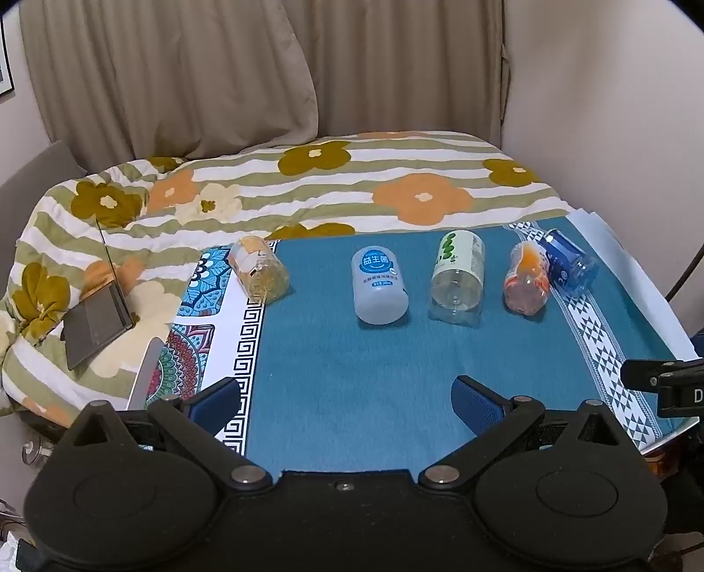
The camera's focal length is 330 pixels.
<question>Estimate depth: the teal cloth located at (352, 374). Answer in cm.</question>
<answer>34.2 cm</answer>
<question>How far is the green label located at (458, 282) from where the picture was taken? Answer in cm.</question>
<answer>34.9 cm</answer>
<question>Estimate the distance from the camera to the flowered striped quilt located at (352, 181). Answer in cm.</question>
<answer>98.1 cm</answer>
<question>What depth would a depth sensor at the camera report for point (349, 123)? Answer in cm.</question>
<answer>134.1 cm</answer>
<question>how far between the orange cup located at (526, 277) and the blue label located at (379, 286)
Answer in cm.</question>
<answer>17.7 cm</answer>
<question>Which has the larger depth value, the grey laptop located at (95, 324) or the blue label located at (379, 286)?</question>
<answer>The grey laptop</answer>
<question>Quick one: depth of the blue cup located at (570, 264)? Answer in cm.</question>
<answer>35.4 cm</answer>
